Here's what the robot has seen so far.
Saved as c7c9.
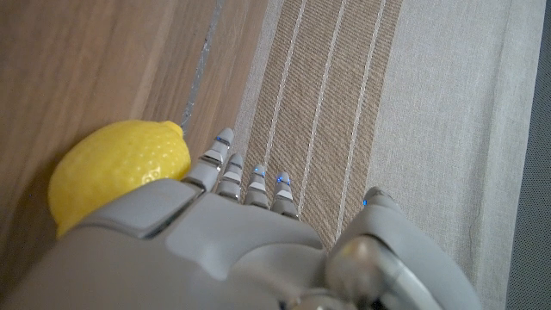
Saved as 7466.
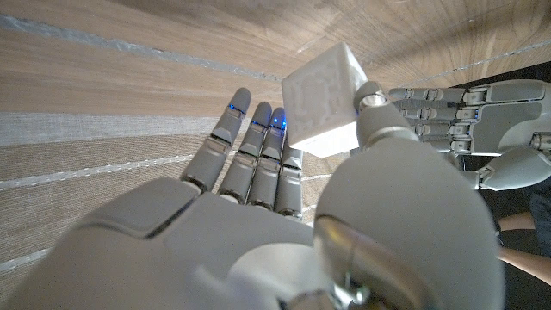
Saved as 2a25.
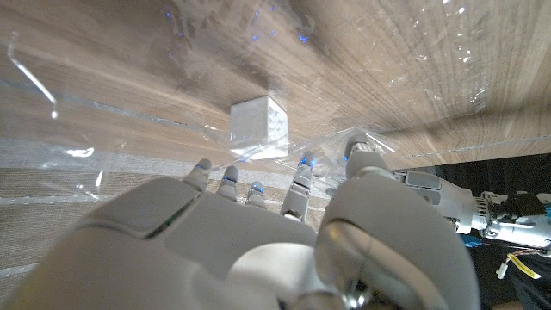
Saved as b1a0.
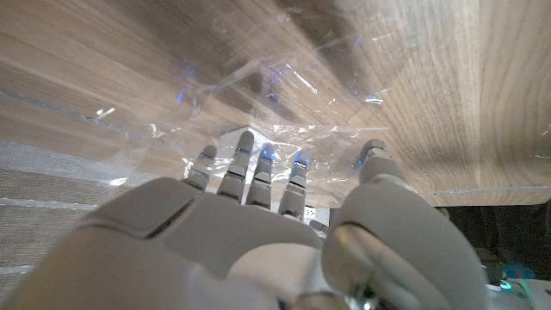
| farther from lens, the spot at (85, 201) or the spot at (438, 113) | spot at (85, 201) |
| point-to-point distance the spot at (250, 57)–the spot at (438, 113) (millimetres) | 179 |
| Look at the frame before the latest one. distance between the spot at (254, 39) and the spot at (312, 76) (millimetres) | 65 |
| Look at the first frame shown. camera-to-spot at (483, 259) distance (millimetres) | 491 |
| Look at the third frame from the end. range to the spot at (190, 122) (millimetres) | 464 |
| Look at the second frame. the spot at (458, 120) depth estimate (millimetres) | 270 |
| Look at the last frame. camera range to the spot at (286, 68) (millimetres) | 144 |
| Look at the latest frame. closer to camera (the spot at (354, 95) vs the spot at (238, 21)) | spot at (238, 21) |
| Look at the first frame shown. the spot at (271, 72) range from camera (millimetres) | 490 |
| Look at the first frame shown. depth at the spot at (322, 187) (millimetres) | 469 |
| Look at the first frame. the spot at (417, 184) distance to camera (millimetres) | 489 |
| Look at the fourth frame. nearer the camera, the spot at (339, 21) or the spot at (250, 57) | spot at (339, 21) |
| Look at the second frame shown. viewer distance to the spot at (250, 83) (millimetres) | 320 |
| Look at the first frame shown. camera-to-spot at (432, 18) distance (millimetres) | 523 |
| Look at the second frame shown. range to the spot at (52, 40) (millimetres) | 155 |
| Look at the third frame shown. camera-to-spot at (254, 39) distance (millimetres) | 139 |
